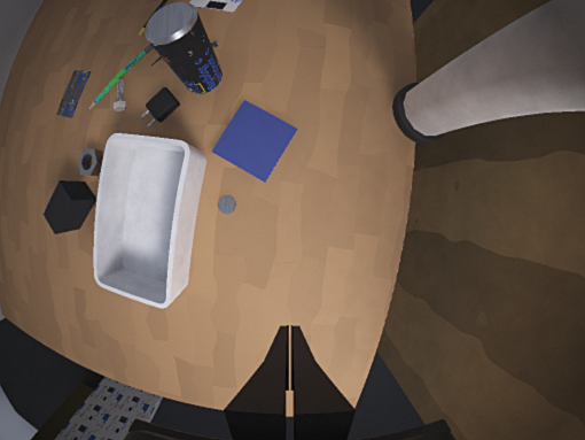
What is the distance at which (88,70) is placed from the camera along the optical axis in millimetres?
257

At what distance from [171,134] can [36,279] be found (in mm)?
421

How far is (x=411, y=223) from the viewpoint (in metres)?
0.555

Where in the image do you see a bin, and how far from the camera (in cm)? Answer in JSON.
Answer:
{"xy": [147, 216], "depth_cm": 29.0}

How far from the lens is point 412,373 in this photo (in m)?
0.418

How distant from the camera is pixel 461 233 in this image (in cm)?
36.9

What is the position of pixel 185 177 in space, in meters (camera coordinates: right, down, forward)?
(-0.110, -0.043, 0.231)

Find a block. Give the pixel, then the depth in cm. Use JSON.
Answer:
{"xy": [69, 206], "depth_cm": 22.7}

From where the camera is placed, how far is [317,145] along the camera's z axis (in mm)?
300

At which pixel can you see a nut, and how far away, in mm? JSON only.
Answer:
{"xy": [86, 162], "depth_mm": 268}

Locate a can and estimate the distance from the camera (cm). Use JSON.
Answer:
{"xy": [185, 46], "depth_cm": 16.9}

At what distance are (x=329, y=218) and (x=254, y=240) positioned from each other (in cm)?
10.0

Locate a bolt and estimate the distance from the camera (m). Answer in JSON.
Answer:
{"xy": [121, 97], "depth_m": 0.259}

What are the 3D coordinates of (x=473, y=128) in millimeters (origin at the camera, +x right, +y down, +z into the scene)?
(333, -169, 342)

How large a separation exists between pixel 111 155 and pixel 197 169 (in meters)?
0.113

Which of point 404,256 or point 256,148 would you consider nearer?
point 256,148

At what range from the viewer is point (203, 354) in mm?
319

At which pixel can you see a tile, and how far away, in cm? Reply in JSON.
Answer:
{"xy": [255, 140], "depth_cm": 28.7}

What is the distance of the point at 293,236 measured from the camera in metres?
0.310

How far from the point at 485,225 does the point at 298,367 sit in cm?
39.8

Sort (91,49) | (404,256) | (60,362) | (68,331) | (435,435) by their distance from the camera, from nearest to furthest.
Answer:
(435,435) → (91,49) → (68,331) → (404,256) → (60,362)

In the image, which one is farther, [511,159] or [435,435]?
[511,159]

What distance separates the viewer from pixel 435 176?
46.8cm
